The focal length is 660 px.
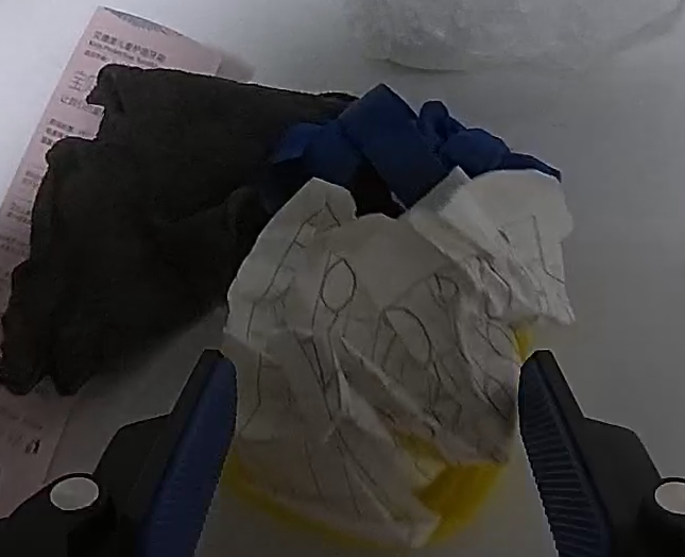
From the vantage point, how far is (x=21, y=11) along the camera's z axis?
1.123 ft

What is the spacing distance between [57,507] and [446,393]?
0.240 feet

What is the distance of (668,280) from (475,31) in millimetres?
103

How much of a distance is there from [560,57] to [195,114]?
128 millimetres

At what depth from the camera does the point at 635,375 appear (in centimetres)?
15.3

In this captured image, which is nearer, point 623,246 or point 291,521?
point 291,521

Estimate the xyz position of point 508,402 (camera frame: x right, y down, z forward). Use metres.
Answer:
(0.031, 0.024, 0.121)

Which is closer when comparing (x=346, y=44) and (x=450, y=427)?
(x=450, y=427)

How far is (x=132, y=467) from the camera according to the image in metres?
0.089

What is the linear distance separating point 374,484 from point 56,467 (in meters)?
0.102

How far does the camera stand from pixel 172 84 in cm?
18.3

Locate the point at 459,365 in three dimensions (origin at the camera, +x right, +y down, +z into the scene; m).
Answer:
(0.022, 0.016, 0.121)

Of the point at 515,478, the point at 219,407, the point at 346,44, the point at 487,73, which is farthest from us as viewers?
the point at 346,44

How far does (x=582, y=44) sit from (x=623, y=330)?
0.378ft

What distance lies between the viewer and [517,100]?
212 millimetres

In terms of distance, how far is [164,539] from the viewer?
0.260 ft

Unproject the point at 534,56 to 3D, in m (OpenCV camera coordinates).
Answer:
(0.066, -0.076, 0.210)

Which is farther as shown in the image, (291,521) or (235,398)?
(291,521)

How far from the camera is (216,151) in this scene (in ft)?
0.588

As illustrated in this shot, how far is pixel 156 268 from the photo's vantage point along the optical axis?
178 millimetres

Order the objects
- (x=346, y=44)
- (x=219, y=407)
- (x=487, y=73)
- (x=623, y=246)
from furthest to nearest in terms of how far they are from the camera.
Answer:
(x=346, y=44)
(x=487, y=73)
(x=623, y=246)
(x=219, y=407)

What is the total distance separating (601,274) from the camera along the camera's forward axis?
0.171 meters
